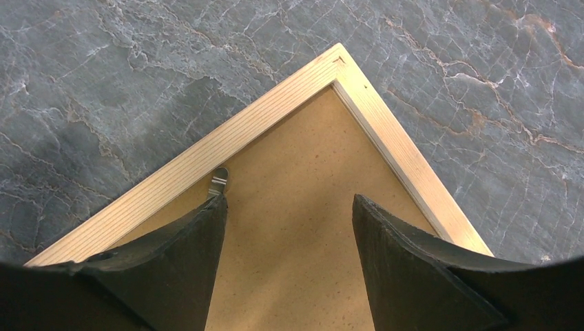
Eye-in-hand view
Query: Tell me the sideways offset of the small metal clip near (217, 185) relative to the end effector. (in centimetres) No need to be exact.
Result: 4 to the left
Query: whats the distance to the plain brown backing board near (290, 284) from the gripper fingers
(in centimetres) No need to be exact. Digits only.
Result: 5
